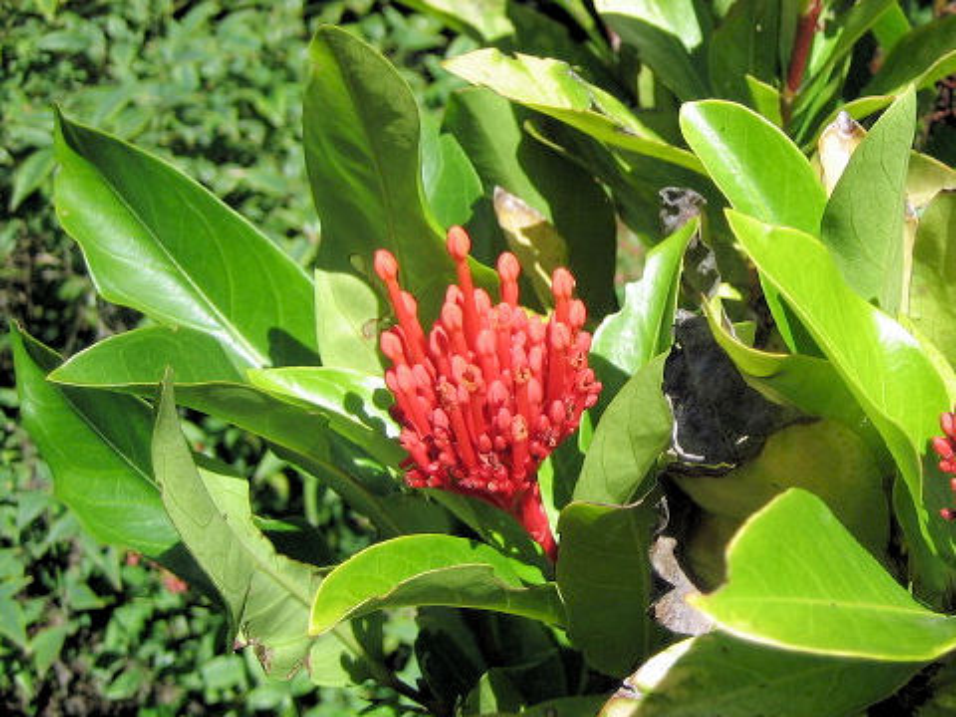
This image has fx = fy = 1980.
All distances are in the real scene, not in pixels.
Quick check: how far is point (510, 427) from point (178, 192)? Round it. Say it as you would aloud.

Fifteen centimetres

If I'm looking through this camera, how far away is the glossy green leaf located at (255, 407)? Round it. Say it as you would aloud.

Fifty-two centimetres

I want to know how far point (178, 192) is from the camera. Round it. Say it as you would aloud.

Sixty centimetres

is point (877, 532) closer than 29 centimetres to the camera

No

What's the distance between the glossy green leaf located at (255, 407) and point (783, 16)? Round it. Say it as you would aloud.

Twenty-three centimetres

